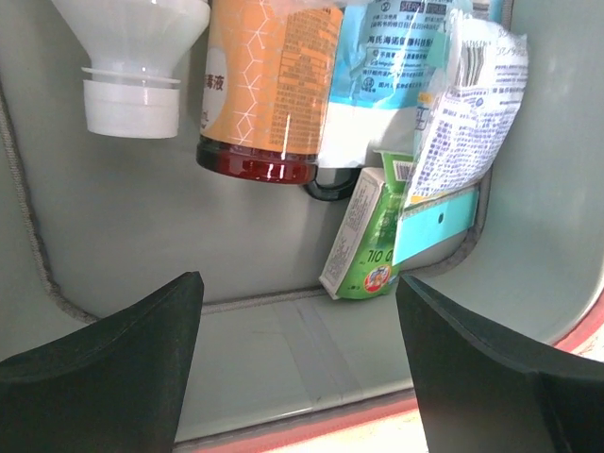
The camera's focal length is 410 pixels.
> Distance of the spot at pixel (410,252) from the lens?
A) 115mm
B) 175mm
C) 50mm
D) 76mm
B
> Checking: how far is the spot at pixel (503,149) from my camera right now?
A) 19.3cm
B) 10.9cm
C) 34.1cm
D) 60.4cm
A
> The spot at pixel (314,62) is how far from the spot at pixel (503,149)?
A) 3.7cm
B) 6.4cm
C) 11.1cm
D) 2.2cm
C
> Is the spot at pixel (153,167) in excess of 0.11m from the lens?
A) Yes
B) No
A
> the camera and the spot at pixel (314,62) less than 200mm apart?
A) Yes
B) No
A
